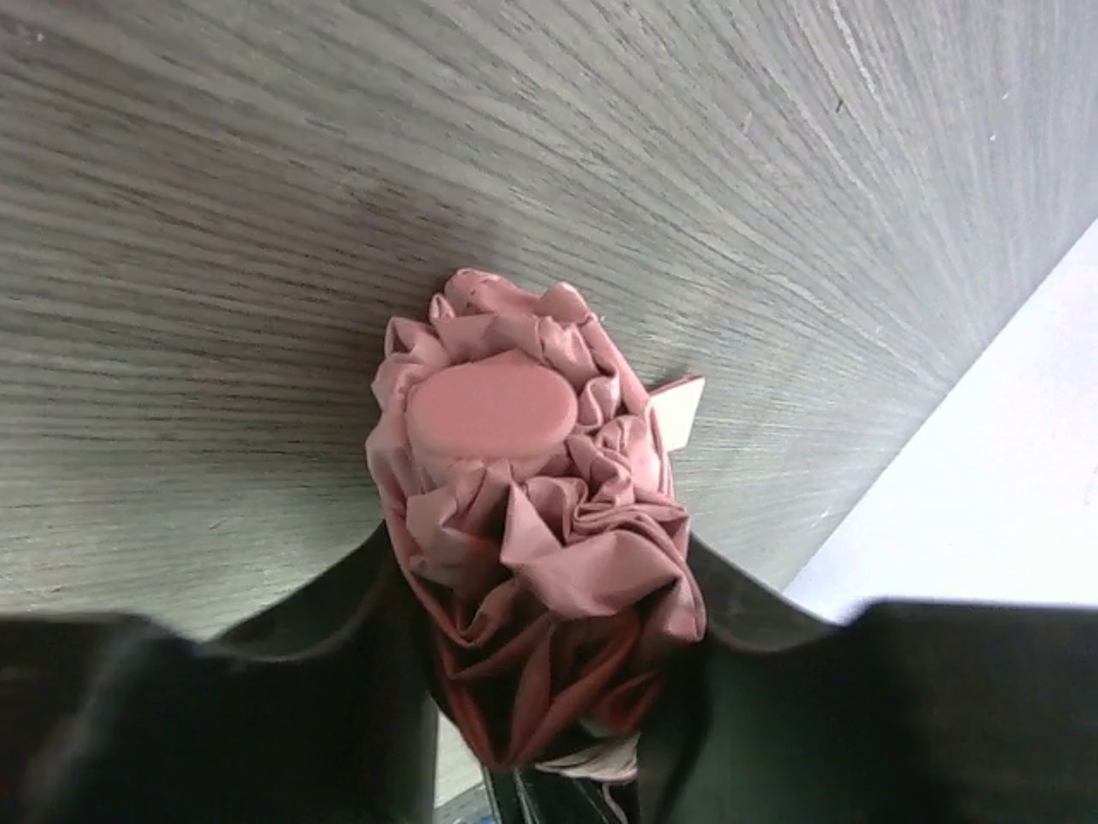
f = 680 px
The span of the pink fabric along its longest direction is 7.2 centimetres.
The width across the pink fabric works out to 4.3 centimetres.
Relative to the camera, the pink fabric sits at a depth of 8.3 centimetres.
